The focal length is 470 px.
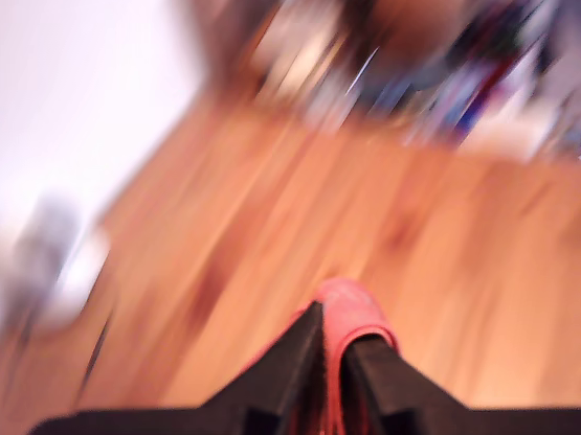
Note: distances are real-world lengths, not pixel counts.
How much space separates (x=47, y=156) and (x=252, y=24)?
41.1 centimetres

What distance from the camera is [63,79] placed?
0.557 m

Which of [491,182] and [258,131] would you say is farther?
[258,131]

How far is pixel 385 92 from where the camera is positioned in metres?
0.715

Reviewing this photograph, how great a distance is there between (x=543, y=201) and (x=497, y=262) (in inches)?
3.96

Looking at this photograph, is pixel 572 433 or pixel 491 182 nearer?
pixel 572 433

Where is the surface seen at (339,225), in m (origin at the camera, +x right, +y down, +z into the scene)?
(0.058, 0.009, 0.558)

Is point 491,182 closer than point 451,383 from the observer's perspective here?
No

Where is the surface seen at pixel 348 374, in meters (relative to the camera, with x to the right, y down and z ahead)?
(0.012, 0.034, 0.100)

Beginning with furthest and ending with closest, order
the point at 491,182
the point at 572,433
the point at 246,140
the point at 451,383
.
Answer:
the point at 246,140
the point at 491,182
the point at 451,383
the point at 572,433

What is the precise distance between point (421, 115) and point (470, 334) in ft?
1.171

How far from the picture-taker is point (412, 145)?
2.004ft

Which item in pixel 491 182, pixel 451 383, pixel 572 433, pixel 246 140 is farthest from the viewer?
pixel 246 140

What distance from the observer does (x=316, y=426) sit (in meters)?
0.111

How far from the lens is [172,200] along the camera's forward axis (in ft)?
2.106

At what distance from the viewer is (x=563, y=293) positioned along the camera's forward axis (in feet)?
1.482

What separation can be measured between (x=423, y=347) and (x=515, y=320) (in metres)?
0.092

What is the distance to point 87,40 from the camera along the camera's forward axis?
1.874 feet

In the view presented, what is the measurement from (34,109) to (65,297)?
0.216 metres

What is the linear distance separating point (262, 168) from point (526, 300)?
14.16 inches

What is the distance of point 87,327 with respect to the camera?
54.7 cm

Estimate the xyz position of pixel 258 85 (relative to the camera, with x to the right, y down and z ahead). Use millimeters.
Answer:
(-52, -213, 762)

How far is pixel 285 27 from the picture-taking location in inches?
31.74
